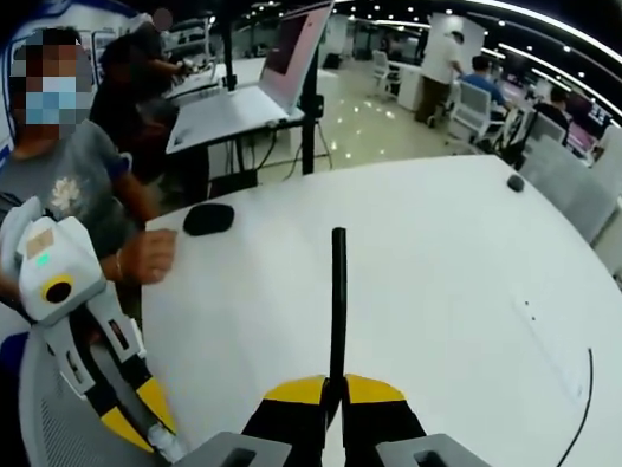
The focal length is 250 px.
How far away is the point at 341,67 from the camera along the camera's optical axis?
15.548 feet

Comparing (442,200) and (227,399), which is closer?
(227,399)

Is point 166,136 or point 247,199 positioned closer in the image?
point 247,199

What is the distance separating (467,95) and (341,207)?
8.465ft

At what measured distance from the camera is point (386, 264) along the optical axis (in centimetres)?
38.5

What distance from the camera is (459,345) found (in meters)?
0.281

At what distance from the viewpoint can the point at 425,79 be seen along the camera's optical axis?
8.658ft

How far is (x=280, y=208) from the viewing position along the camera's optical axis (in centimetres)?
47.4

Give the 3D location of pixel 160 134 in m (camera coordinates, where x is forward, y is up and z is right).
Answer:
(1.124, 0.563, -0.833)

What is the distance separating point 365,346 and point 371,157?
216.9cm

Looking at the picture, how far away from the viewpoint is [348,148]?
91.53 inches

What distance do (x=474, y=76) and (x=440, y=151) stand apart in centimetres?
101.5

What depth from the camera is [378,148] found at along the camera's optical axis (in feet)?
7.788

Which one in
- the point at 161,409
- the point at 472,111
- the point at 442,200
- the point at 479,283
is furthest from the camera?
the point at 472,111

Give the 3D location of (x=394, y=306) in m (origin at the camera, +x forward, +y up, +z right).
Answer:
(0.330, -0.103, 0.118)

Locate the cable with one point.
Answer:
(338, 304)

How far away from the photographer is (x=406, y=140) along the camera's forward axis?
101.61 inches

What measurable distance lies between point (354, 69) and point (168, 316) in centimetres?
581.7
